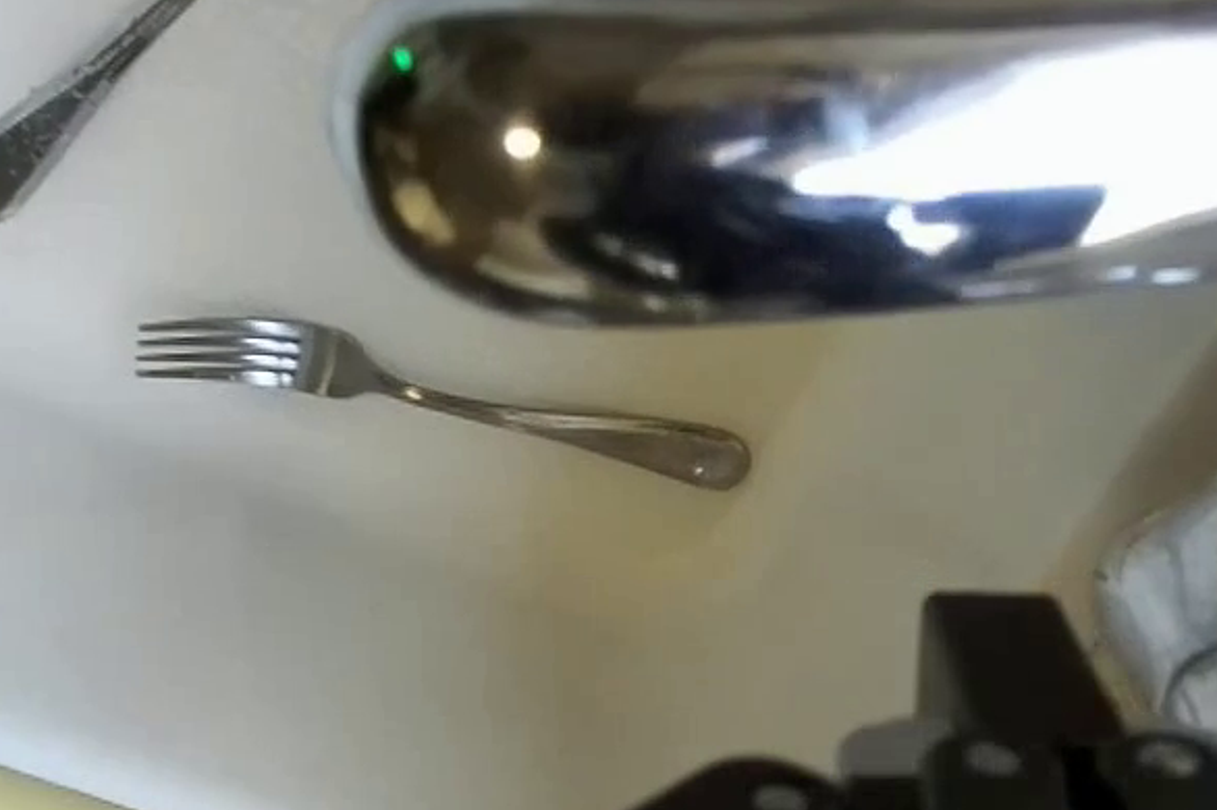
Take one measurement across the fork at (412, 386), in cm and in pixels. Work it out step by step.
Real span: about 21.5 cm
Edges: (139, 332), (748, 453)
Apparent span = sqrt((748 - 139)^2 + (453 - 332)^2) = 621 px
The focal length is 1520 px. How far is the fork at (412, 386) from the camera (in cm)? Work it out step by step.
Distance = focal length * real span / apparent span = 1520 * 21.5 / 621 = 52.6 cm
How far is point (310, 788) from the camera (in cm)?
46.9
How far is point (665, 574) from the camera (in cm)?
56.8
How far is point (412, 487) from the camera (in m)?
0.552
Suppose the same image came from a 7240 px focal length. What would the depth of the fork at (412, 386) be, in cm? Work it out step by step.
Distance = focal length * real span / apparent span = 7240 * 21.5 / 621 = 250.7 cm
